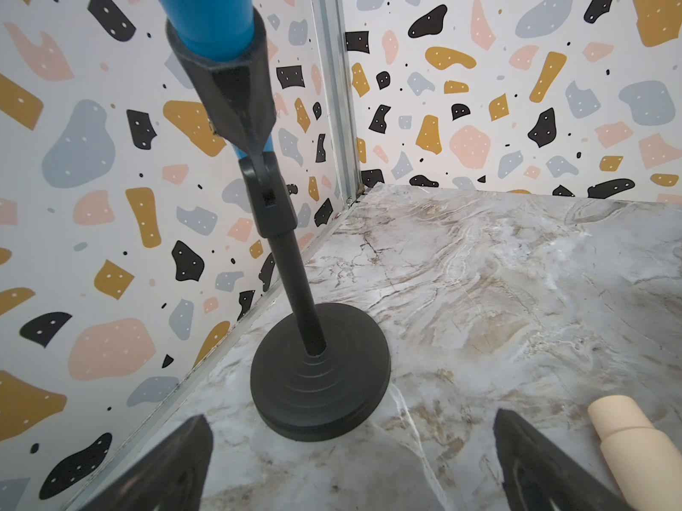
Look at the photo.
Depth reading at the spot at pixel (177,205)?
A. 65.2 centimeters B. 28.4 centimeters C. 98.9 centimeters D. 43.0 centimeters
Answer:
B. 28.4 centimeters
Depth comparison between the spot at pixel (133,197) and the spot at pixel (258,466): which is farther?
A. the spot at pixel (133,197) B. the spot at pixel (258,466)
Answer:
A. the spot at pixel (133,197)
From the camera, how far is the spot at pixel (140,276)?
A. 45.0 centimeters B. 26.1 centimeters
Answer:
B. 26.1 centimeters
